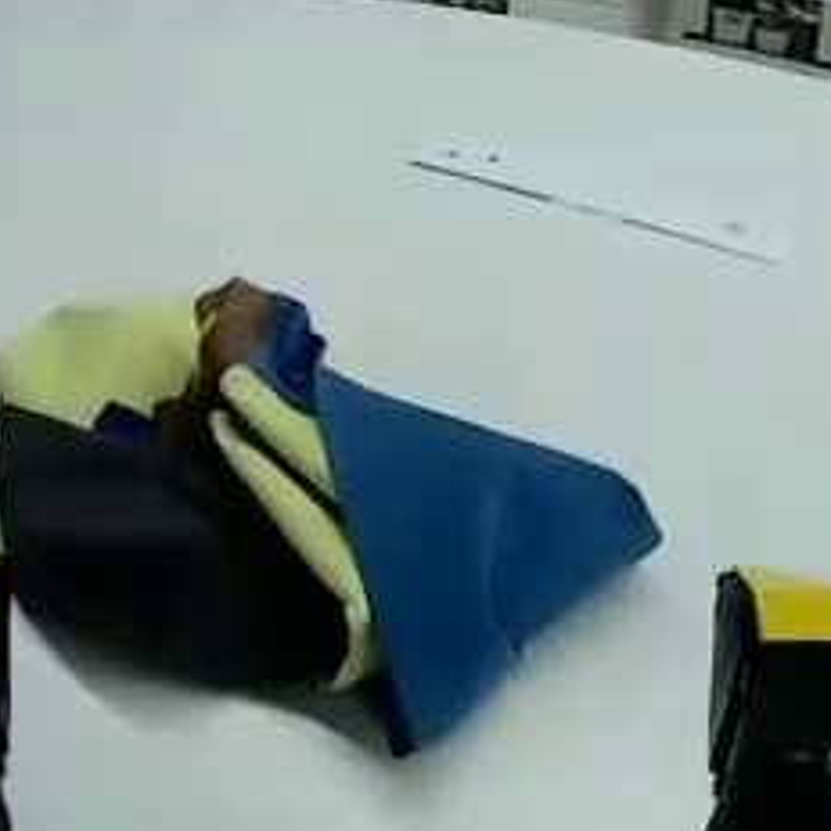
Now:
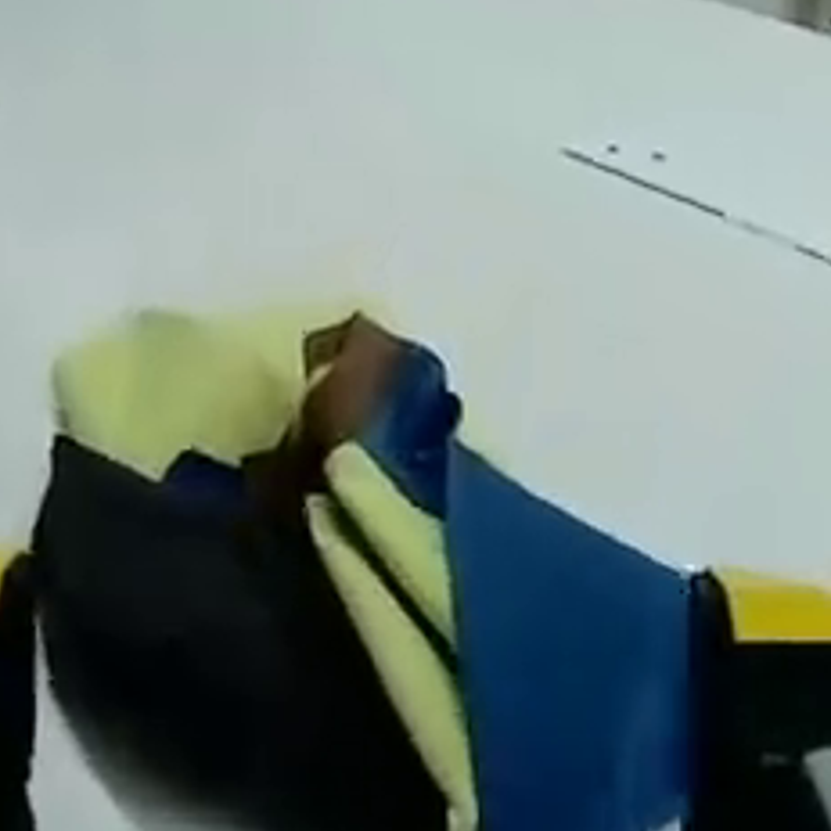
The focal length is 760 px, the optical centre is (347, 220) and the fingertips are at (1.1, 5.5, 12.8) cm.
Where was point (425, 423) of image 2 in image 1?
[295, 353]
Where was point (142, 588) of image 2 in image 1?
[89, 519]
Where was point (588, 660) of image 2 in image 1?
[438, 497]
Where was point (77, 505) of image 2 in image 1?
[24, 458]
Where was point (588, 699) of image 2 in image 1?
[443, 525]
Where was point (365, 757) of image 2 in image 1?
[281, 611]
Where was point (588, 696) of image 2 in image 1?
[442, 522]
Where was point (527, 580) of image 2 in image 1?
[384, 452]
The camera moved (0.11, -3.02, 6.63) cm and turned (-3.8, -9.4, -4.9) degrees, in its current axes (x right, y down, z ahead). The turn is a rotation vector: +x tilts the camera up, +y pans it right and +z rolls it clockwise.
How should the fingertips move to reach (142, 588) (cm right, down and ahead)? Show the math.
In image 1: (89, 519)
Lens distortion: too large to triangulate
Estimated depth ≈ 20.1 cm
Right of the camera ≈ -6.1 cm
Down from the camera ≈ 10.9 cm
From the fingertips = (right, down, depth) - fingertips = (-6.1, 10.9, 20.1) - (1.1, 5.5, 12.8) = (-7.2, 5.4, 7.3) cm
Would the fingertips close on that exact spot? no
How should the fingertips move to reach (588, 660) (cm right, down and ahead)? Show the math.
In image 1: (438, 497)
Lens distortion: too large to triangulate
Estimated depth ≈ 14.8 cm
Right of the camera ≈ 5.5 cm
Down from the camera ≈ 10.1 cm
From the fingertips = (right, down, depth) - fingertips = (5.5, 10.1, 14.8) - (1.1, 5.5, 12.8) = (4.4, 4.6, 2.0) cm
Would the fingertips close on that exact spot? no
